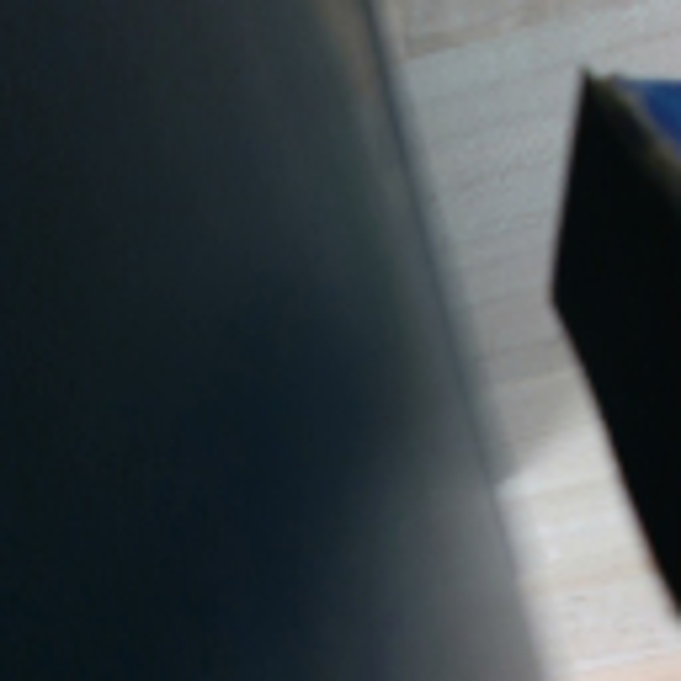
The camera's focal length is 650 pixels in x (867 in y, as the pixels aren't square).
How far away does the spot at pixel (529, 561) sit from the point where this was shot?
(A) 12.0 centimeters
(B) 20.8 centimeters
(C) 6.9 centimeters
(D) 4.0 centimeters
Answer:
B
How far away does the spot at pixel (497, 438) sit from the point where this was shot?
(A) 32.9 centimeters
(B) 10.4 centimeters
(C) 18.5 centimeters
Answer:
C
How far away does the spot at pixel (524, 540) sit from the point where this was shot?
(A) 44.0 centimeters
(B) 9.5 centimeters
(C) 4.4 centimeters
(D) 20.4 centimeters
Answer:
D
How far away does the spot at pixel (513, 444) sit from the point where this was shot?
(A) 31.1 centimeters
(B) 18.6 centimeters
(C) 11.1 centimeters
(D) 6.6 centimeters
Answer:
B
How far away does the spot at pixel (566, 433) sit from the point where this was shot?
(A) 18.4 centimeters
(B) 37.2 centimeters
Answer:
A
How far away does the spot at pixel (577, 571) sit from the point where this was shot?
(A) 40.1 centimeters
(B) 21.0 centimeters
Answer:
B
